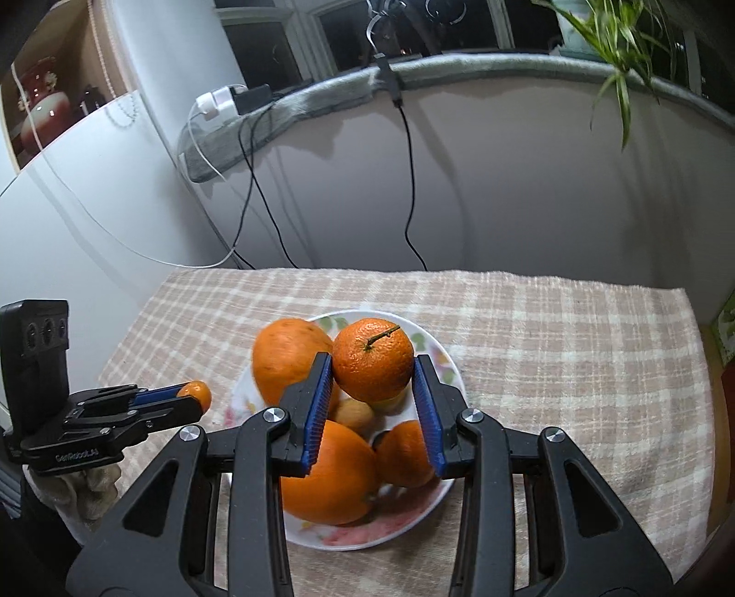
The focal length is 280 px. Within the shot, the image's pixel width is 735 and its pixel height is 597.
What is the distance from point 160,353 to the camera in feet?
1.034

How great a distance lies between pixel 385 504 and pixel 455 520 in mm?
47

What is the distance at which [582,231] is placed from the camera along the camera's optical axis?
315 mm

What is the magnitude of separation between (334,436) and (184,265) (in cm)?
56.1

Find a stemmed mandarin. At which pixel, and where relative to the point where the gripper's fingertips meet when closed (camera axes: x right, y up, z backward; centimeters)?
[373, 357], offset (0.0, 1.0, 2.1)

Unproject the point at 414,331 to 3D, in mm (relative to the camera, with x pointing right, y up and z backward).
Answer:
(32, -29, -199)

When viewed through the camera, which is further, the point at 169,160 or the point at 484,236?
the point at 169,160

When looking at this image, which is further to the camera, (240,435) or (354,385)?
(354,385)

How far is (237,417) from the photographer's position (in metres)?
0.189

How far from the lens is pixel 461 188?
1.148ft

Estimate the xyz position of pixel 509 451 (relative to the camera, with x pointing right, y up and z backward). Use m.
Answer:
(0.038, -0.044, -0.061)

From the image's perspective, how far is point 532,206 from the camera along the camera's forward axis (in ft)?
1.069

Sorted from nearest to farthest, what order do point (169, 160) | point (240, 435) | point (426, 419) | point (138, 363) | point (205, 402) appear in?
point (240, 435), point (426, 419), point (205, 402), point (138, 363), point (169, 160)

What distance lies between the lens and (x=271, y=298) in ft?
1.062

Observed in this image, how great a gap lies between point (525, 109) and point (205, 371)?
46.9 cm

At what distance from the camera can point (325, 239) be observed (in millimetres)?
505

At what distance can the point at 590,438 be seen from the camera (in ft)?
0.418

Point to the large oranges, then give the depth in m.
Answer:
(287, 356), 0.156 m

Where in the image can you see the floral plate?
[440,368]
